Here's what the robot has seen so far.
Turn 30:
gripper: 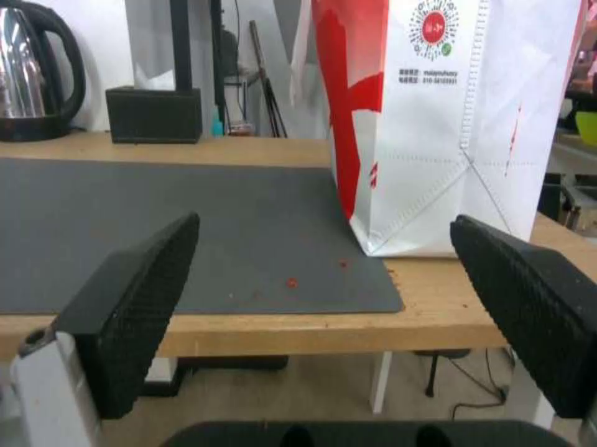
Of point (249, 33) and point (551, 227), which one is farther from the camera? point (249, 33)
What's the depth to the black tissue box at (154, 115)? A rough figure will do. 735 mm
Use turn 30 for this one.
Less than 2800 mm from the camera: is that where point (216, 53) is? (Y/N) Y
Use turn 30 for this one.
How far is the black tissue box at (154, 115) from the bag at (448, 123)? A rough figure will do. 675 mm
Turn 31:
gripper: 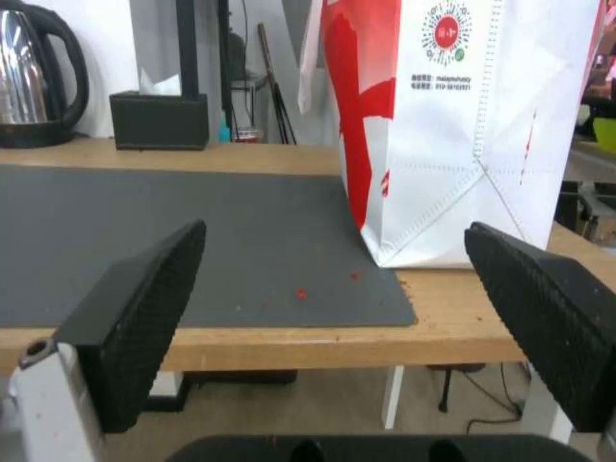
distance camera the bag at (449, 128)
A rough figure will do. 312 mm
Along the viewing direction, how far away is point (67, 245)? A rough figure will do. 355 mm
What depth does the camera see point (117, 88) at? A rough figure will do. 809 mm
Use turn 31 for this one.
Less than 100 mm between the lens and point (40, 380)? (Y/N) Y
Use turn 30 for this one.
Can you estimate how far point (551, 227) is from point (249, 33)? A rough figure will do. 2574 mm
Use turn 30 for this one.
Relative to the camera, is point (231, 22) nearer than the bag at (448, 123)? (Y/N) N
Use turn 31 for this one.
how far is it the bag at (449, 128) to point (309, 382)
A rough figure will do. 1177 mm
